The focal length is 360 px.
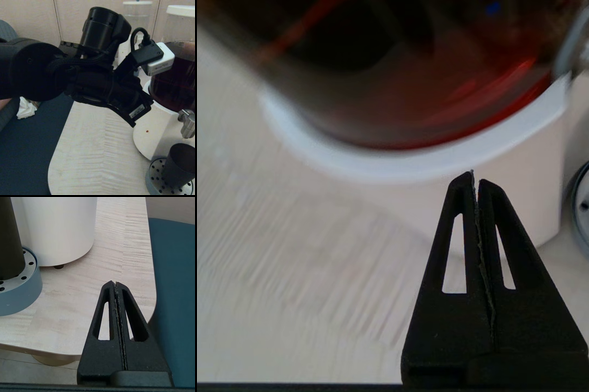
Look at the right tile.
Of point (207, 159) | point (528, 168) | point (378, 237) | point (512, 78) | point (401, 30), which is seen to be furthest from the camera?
point (207, 159)

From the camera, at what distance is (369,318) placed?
0.395 metres

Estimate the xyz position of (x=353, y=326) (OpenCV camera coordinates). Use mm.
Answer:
(-42, 145, 399)

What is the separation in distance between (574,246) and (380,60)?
0.962ft

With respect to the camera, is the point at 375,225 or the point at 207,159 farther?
the point at 207,159

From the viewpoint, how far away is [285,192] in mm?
506

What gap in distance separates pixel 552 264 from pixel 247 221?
1.321ft

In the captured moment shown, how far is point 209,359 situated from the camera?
0.466 metres

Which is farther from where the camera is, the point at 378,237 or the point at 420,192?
the point at 378,237

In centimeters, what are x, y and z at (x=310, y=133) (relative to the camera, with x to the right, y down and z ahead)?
(-4.2, -3.3, 19.2)

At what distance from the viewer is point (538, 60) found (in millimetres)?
138

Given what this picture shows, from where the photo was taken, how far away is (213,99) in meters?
0.641

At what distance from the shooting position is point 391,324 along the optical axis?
383mm

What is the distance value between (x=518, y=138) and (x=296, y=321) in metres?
0.373

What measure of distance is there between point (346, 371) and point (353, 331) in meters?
0.041

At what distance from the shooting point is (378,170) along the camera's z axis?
169mm

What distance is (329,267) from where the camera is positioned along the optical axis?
43.8 cm

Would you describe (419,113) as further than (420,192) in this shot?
No

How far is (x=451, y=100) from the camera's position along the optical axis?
0.472 ft

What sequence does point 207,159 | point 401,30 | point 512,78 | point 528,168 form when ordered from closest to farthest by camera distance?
point 401,30
point 512,78
point 528,168
point 207,159

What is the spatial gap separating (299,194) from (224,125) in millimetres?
212

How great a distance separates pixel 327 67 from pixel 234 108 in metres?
0.540

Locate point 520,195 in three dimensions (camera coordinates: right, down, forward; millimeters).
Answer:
(78, -1, 207)
